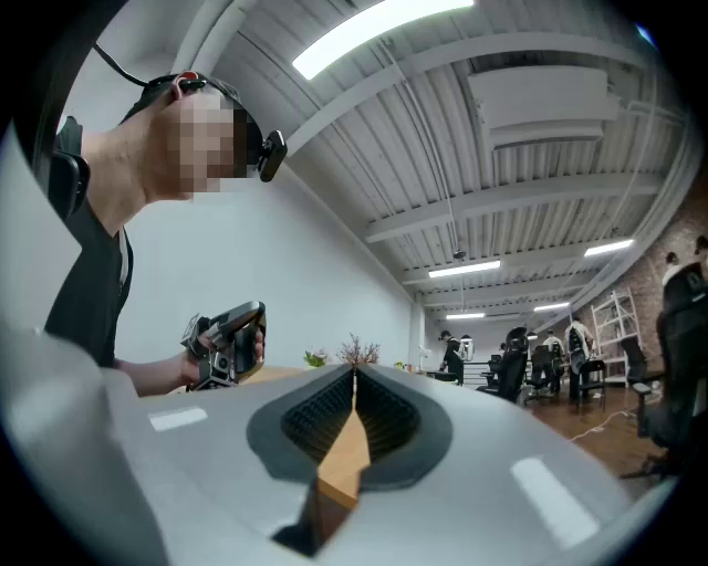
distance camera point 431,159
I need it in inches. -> Around 61.6 inches
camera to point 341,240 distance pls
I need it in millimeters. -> Around 2296 millimeters
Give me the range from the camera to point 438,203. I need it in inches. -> Around 80.4 inches
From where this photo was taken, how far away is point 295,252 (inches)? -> Around 65.1 inches
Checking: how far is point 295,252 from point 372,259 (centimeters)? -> Around 157.1 centimeters
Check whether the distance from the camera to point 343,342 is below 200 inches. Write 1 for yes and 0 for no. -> 1
